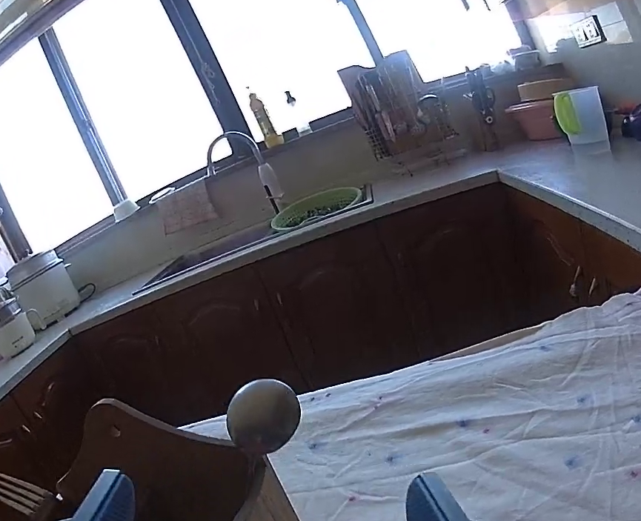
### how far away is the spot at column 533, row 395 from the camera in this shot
36.1 cm

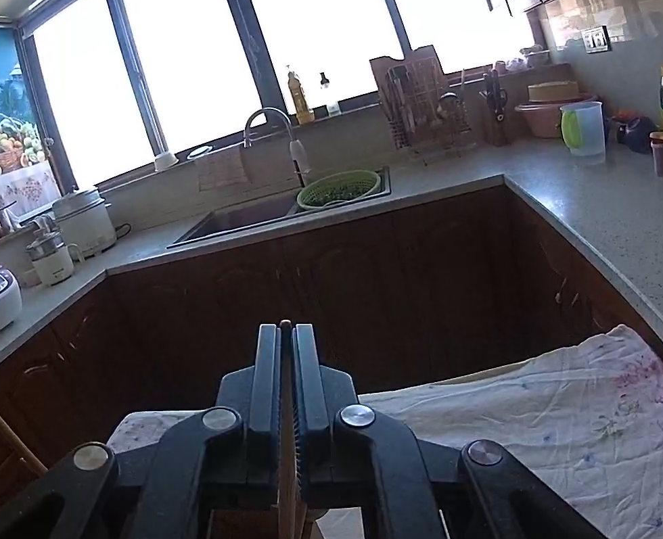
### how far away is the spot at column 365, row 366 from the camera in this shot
147.0 cm

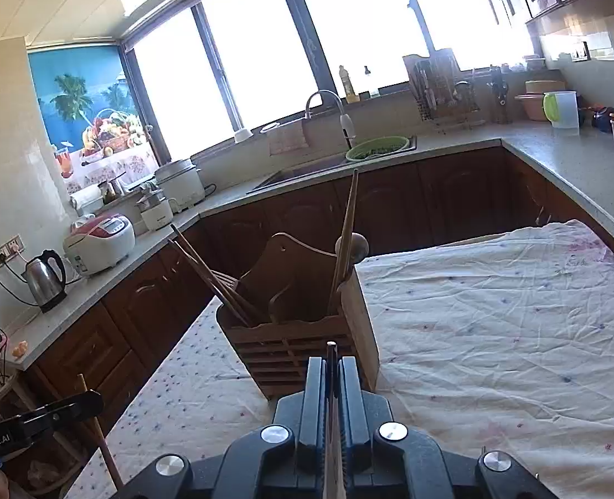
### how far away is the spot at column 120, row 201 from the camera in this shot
179.6 cm

